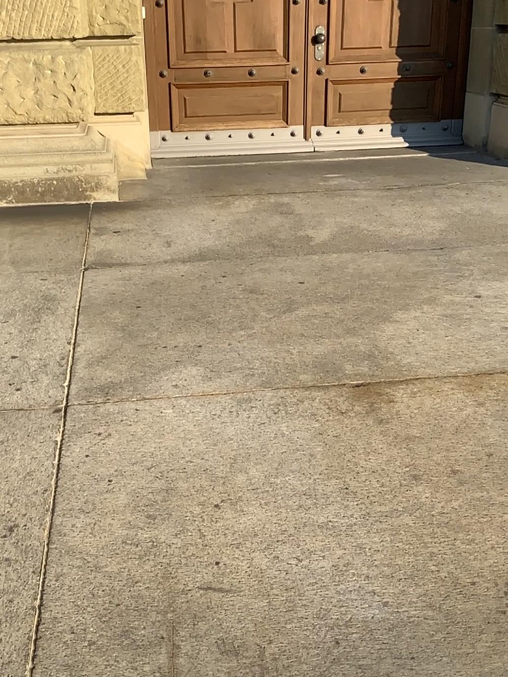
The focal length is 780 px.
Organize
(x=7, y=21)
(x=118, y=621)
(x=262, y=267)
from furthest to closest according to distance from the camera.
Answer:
1. (x=7, y=21)
2. (x=262, y=267)
3. (x=118, y=621)

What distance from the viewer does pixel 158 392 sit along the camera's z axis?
2533 mm

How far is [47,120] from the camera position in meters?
4.87

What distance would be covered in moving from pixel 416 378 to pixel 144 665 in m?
1.43

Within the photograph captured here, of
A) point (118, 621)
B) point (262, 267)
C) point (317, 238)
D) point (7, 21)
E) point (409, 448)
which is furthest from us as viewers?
point (7, 21)

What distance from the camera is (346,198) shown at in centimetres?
489

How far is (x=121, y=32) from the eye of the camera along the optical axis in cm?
473

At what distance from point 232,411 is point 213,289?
1.07m

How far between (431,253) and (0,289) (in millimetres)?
2058

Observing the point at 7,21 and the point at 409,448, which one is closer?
the point at 409,448

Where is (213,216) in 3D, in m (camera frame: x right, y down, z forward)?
(-0.23, -0.72, 4.54)

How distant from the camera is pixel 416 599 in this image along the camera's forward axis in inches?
66.2

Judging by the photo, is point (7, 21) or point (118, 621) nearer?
point (118, 621)

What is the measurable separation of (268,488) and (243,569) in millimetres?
318

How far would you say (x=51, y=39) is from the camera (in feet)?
15.4

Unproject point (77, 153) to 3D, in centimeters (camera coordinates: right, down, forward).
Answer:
(-111, -116, 481)

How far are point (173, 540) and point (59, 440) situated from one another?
585 mm

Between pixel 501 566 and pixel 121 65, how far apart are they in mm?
4003

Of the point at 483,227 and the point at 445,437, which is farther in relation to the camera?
the point at 483,227

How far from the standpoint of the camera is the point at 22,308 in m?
3.21

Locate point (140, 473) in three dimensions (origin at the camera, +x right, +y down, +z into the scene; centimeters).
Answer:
(-30, 36, 211)

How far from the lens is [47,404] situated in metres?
2.47

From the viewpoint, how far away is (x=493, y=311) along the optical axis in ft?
10.4
